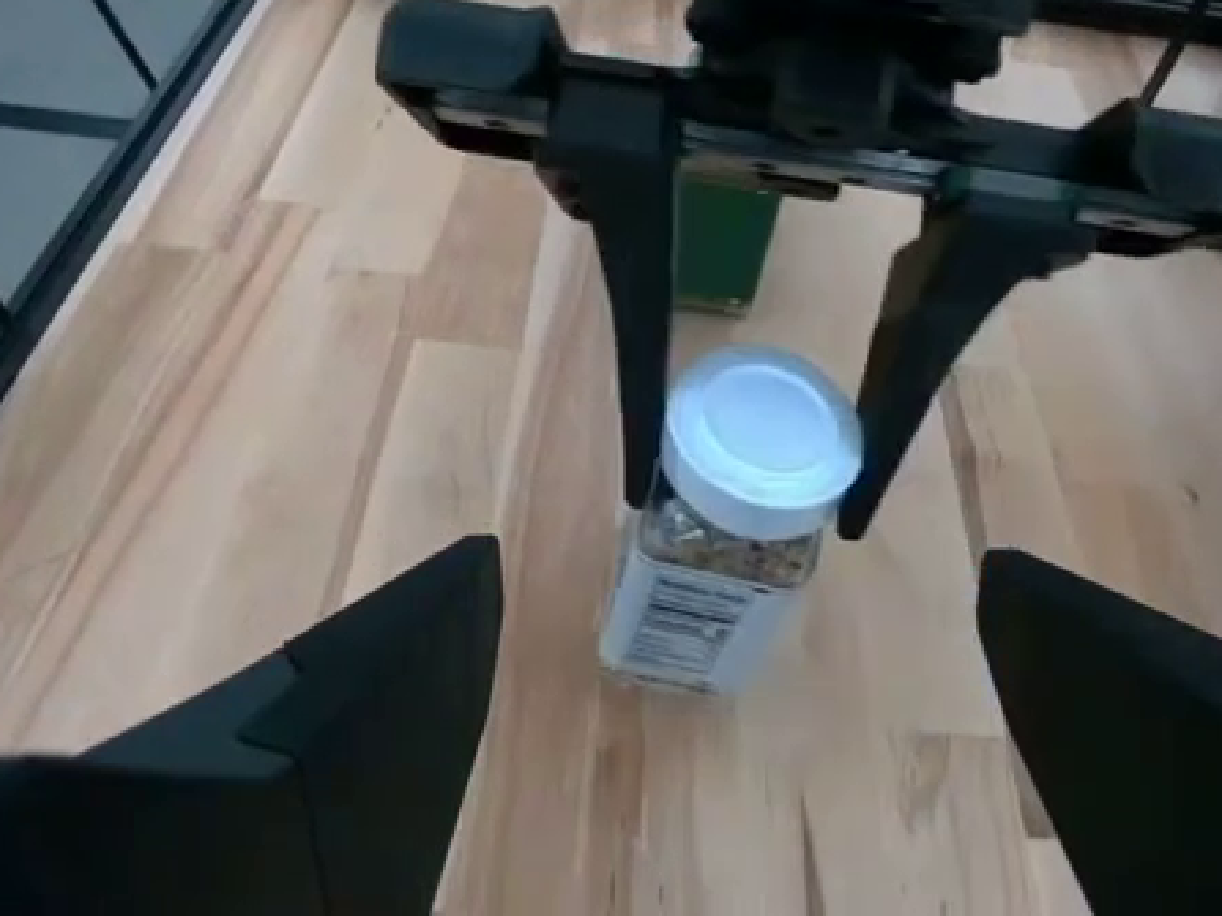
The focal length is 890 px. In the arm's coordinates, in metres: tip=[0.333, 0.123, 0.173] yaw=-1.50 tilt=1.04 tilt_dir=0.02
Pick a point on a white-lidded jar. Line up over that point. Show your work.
White-lidded jar: pixel (758, 449)
Going straight down, the gripper lands at: (649, 899)
Offset right in the picture ≈ 0.013 m
Offset up in the picture ≈ 0.061 m
Picture right, in the arm's axes = (cos(yaw), sin(yaw)) = (cos(-1.50), sin(-1.50)) = (0.071, -0.997)
Picture up, in the arm's axes = (-sin(yaw), cos(yaw)) = (0.997, 0.071)
Move = offset right · picture right + offset up · picture up = 0.013 · (0.071, -0.997) + 0.061 · (0.997, 0.071) = (0.062, -0.009) m
New position = tip + move = (0.333, 0.123) + (0.062, -0.009) = (0.395, 0.114) m
Distance to move = √(0.062² + (-0.009)²) = 0.063 m
Lined up before moving (within 0.02 m)? 0.063 ≥ 0.02, so no
